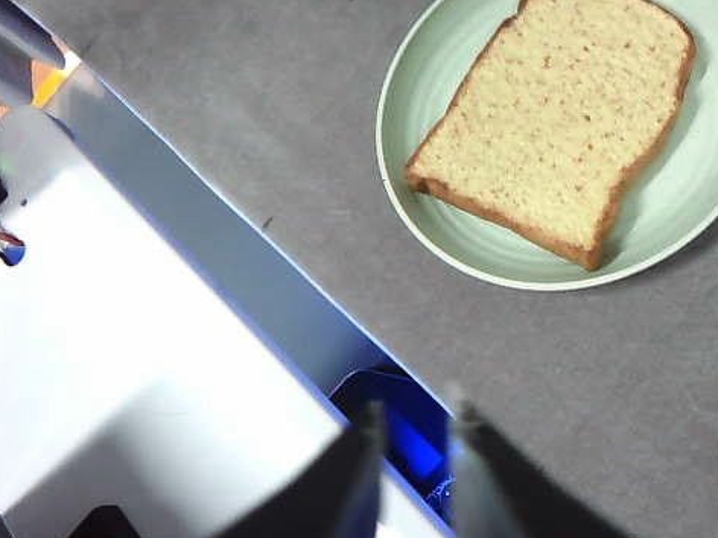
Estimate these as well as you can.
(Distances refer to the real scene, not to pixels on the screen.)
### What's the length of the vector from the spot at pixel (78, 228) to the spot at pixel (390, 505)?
286 mm

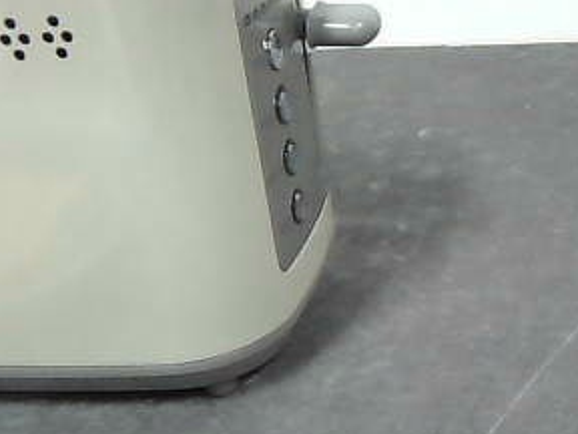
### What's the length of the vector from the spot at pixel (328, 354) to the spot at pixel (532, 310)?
93 mm

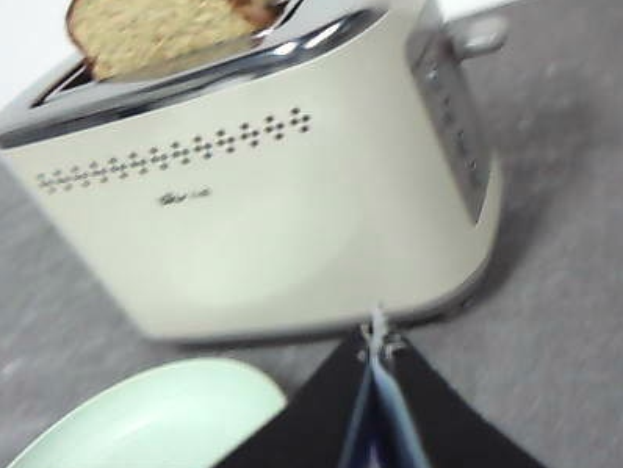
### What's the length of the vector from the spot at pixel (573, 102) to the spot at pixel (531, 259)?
173 mm

